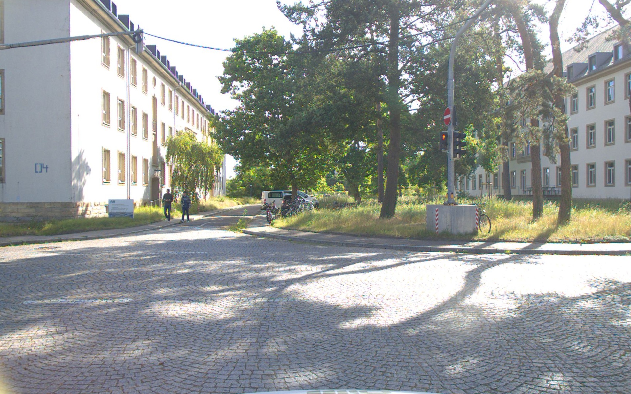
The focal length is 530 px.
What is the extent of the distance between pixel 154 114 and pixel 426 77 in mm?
31095

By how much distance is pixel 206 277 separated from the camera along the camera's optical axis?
31.7 ft

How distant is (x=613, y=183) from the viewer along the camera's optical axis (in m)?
46.8

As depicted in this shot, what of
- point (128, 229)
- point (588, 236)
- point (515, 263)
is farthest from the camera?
point (128, 229)

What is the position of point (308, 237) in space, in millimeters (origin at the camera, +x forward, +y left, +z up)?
(18791, 436, -1469)

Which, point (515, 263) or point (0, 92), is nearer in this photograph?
point (515, 263)

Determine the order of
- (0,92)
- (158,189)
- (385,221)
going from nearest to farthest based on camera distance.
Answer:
(385,221)
(0,92)
(158,189)

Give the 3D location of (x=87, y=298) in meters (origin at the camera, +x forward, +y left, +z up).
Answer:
(7.77, 3.41, -1.47)

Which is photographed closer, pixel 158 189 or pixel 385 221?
pixel 385 221

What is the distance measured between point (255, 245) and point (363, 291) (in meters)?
8.36

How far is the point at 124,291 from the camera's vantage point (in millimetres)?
8409

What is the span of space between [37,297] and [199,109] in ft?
199

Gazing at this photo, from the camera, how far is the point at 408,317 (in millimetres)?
6578

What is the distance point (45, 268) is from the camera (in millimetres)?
11137

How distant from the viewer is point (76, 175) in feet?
94.1

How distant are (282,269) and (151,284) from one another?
2.63 metres

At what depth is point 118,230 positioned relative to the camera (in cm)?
2411

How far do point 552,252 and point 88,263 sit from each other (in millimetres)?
11861

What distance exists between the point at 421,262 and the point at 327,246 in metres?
4.93

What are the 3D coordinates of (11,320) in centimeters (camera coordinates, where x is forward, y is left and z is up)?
(663, 386, -151)

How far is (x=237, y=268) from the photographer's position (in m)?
10.7

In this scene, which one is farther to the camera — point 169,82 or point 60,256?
point 169,82

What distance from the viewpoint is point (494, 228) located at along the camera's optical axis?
18079mm
